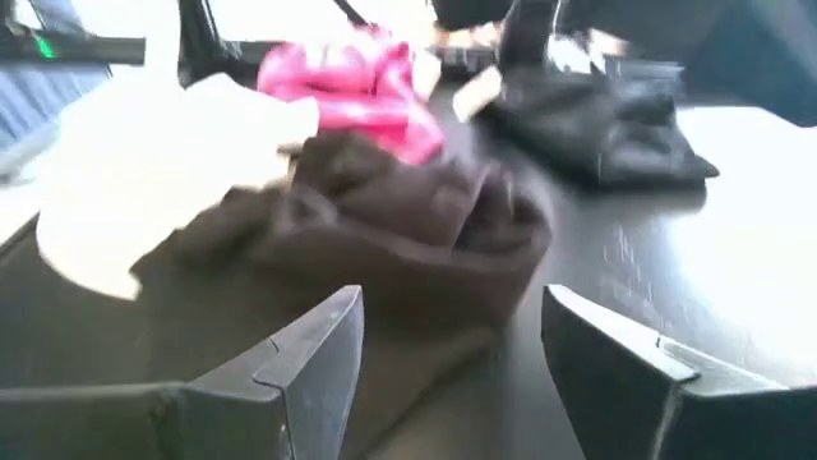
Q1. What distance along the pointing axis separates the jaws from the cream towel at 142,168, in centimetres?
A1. 17.2 centimetres

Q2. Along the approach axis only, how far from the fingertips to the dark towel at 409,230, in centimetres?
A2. 10.1 centimetres

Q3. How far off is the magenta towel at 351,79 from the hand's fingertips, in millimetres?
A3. 294 millimetres

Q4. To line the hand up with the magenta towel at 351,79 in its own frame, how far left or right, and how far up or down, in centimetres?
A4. left 6.4 centimetres and up 5.3 centimetres

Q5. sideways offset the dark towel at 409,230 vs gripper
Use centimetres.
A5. left 1.3 centimetres

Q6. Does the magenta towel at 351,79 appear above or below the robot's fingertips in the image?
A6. above

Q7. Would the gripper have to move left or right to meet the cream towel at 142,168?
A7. left

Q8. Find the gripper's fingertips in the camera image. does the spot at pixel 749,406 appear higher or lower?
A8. lower

